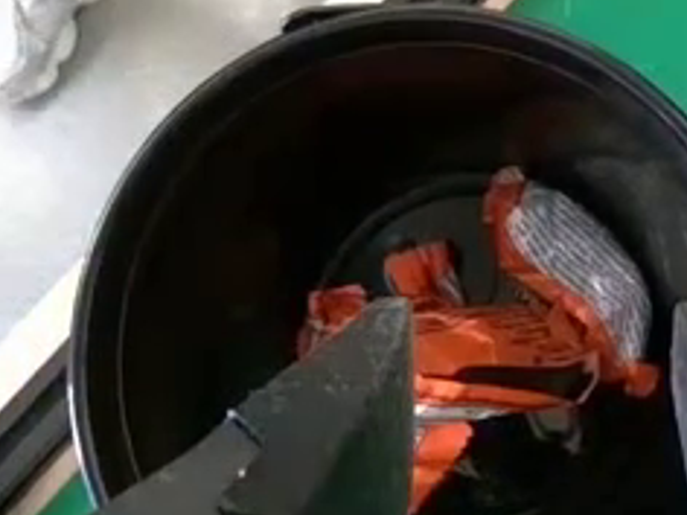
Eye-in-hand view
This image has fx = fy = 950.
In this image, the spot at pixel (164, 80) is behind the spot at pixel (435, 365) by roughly 100 centimetres.
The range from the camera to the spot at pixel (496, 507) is 29 centimetres.
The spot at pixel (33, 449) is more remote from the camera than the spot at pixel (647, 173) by 10 centimetres.
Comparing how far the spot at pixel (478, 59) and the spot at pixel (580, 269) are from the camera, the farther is the spot at pixel (580, 269).
